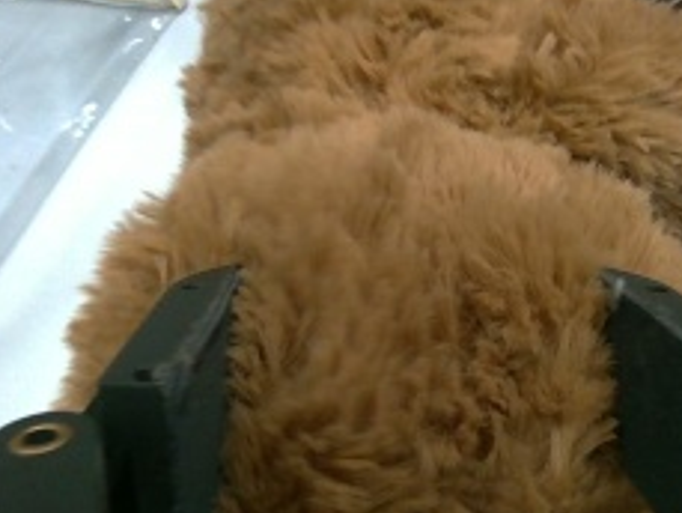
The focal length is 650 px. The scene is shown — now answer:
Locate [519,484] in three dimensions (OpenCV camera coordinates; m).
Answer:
(0.023, 0.030, 0.083)

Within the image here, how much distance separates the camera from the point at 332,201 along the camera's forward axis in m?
0.097

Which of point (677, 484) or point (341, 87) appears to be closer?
point (677, 484)

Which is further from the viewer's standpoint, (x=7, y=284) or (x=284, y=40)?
(x=7, y=284)

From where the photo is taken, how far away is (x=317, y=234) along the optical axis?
9.5 centimetres

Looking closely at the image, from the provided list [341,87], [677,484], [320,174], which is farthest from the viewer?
[341,87]

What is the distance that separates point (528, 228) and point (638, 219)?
0.071 feet

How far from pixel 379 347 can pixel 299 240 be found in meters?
0.020

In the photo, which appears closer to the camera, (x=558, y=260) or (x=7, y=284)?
(x=558, y=260)

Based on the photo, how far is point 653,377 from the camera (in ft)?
0.258

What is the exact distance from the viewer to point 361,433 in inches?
3.30

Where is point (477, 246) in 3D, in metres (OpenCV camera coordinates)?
(0.020, -0.001, 0.093)

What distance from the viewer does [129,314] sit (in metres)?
0.099

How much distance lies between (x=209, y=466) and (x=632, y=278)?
0.063 meters

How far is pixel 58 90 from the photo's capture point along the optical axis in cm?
31.0

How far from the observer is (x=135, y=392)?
0.215 ft

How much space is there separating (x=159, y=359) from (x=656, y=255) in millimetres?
76

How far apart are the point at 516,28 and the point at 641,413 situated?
10.0cm

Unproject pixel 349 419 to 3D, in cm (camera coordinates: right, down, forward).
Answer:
(0.1, 2.1, 8.4)

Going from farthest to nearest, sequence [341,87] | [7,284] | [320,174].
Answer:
[7,284] > [341,87] > [320,174]

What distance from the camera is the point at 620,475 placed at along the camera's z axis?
85 millimetres

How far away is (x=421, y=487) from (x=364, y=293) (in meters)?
0.027

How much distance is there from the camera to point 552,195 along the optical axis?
9.9cm
